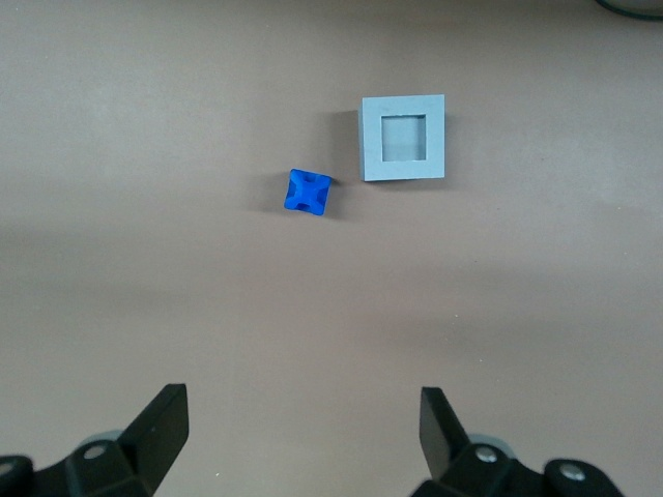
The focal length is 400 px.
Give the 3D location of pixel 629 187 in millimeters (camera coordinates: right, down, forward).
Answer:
(399, -83, 537)

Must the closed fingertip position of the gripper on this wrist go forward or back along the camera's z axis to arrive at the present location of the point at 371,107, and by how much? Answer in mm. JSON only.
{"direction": "forward", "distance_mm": 280}

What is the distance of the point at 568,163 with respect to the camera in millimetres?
530

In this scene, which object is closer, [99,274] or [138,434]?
[138,434]

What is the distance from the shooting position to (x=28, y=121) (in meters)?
0.50

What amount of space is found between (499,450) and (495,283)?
493 millimetres

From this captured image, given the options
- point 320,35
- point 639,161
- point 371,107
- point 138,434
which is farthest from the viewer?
point 639,161

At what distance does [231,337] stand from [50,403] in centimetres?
28.4

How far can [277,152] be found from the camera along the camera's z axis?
1.703ft

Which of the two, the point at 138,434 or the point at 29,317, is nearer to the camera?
the point at 138,434

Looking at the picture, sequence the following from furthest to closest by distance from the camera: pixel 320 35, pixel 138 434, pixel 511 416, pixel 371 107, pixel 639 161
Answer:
pixel 511 416 > pixel 639 161 > pixel 320 35 > pixel 371 107 > pixel 138 434

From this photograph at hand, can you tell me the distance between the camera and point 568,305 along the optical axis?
0.56 m

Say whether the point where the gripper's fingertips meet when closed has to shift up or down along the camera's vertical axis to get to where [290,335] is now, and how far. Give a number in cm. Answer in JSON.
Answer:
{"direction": "down", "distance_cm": 6.9}

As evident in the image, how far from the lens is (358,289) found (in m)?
0.55

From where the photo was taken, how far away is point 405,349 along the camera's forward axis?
56.8cm

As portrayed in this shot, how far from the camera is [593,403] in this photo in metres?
0.59

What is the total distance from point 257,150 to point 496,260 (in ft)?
1.17

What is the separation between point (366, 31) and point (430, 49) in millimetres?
84

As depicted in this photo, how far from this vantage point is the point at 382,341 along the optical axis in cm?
56.6

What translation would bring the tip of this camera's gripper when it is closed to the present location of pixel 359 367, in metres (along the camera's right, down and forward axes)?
(0.044, 0.116, 0.416)

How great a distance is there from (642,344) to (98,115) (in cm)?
81.4

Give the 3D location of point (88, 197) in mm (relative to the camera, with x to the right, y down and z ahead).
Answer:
(-327, -69, 522)

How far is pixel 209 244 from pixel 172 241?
0.05 metres

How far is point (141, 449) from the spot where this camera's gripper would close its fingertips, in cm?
6.5

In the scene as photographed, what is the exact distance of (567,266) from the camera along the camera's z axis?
55.4 centimetres

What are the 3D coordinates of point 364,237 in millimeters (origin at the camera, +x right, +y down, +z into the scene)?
(38, -16, 541)

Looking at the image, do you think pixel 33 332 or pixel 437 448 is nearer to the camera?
pixel 437 448
